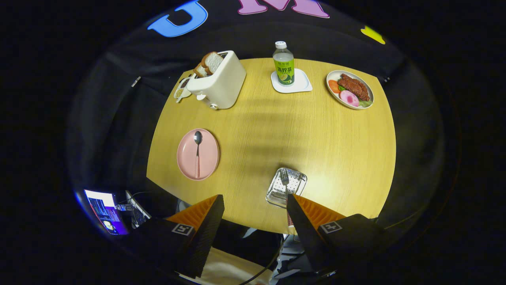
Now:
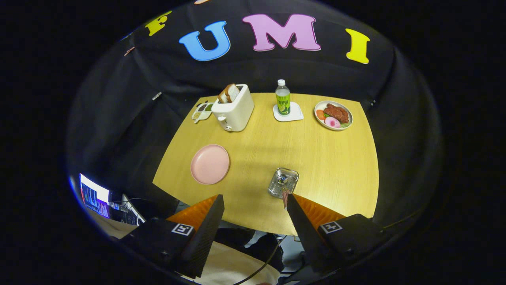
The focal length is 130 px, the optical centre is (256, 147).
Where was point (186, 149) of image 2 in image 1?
[171, 136]
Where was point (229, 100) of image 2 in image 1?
[209, 73]
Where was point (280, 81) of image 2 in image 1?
[278, 43]
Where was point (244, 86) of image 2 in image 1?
[229, 53]
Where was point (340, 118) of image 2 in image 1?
[359, 94]
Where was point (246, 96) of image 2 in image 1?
[233, 65]
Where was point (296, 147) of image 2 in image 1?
[303, 129]
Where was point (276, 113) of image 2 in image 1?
[275, 83]
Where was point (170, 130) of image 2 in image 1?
[158, 112]
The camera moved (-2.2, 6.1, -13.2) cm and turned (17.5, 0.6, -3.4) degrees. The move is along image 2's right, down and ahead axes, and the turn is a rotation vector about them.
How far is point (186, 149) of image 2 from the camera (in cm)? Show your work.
In image 1: (171, 136)
Lens distortion: too large to triangulate
Depth ≈ 65.3 cm
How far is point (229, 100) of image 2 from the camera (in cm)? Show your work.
In image 1: (209, 73)
Lens distortion: too large to triangulate
Depth ≈ 53.4 cm
